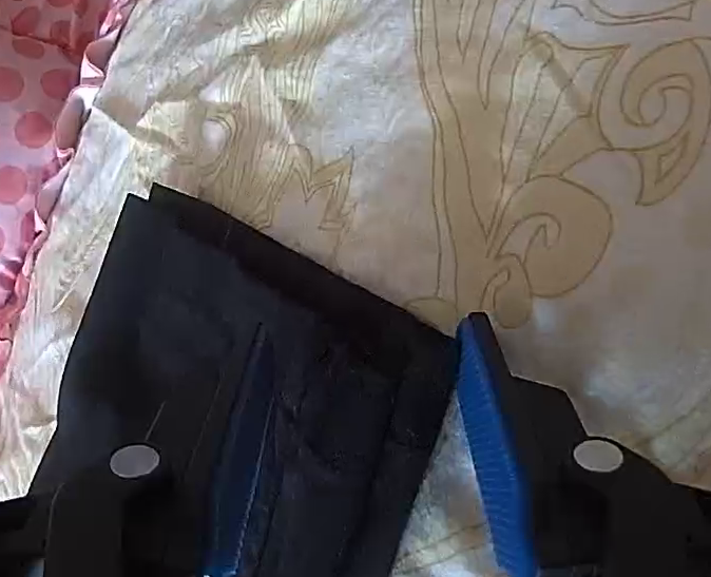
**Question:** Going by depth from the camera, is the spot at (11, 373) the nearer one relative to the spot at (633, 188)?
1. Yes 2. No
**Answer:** 2.

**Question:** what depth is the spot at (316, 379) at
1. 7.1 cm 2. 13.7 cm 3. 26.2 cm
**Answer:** 2.

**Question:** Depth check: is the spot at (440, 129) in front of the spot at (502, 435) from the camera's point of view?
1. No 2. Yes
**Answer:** 1.

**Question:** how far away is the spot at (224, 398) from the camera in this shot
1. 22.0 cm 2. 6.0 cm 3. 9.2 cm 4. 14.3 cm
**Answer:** 3.

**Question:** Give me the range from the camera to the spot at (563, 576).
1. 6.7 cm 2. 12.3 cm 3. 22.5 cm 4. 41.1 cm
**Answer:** 1.

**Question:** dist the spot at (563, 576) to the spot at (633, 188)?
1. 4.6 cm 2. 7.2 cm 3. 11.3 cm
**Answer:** 2.

